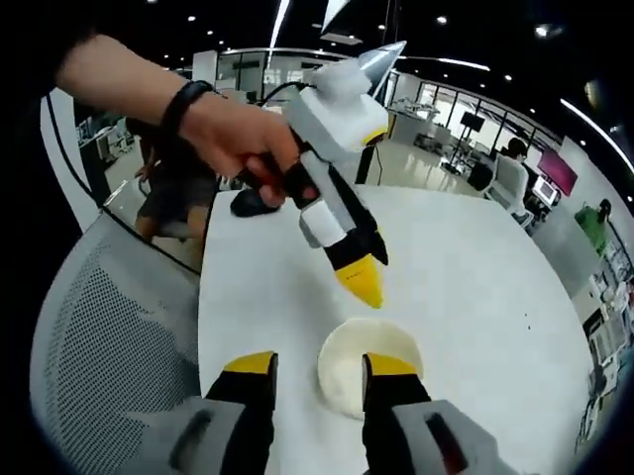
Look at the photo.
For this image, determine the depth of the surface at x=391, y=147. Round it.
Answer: About 361 cm.
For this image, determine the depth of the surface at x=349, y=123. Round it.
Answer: About 13 cm.
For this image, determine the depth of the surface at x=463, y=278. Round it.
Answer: About 33 cm.
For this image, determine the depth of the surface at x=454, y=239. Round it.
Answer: About 42 cm.
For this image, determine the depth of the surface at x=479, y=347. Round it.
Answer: About 23 cm.
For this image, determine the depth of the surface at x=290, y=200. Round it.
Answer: About 42 cm.
